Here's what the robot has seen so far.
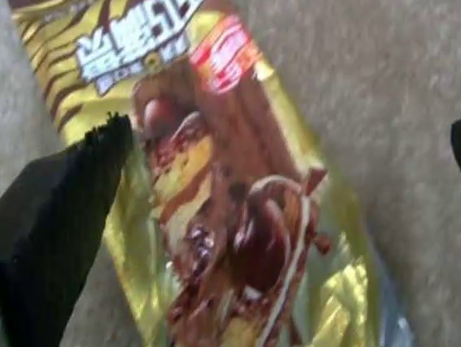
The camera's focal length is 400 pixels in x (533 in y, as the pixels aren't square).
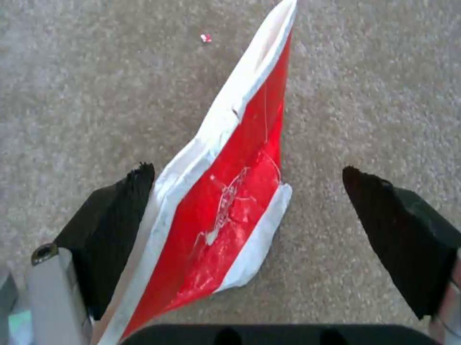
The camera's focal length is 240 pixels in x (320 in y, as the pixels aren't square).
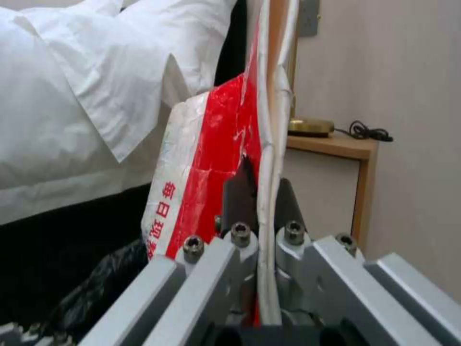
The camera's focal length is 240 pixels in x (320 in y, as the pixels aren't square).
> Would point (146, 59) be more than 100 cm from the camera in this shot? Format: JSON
{"value": false}
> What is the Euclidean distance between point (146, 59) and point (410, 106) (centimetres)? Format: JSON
{"value_cm": 72.3}
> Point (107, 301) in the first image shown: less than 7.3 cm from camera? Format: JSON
{"value": false}
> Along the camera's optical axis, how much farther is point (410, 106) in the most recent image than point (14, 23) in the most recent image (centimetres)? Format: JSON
{"value_cm": 29.5}
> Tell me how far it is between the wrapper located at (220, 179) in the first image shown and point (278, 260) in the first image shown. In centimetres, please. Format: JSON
{"value_cm": 2.8}
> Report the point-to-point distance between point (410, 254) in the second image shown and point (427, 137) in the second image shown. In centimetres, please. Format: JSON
{"value_cm": 16.3}
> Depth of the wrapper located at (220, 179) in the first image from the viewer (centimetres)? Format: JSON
{"value_cm": 13.7}
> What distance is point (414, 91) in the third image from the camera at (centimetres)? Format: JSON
{"value_cm": 66.9}
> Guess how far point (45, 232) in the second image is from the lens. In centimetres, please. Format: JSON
{"value_cm": 20.0}
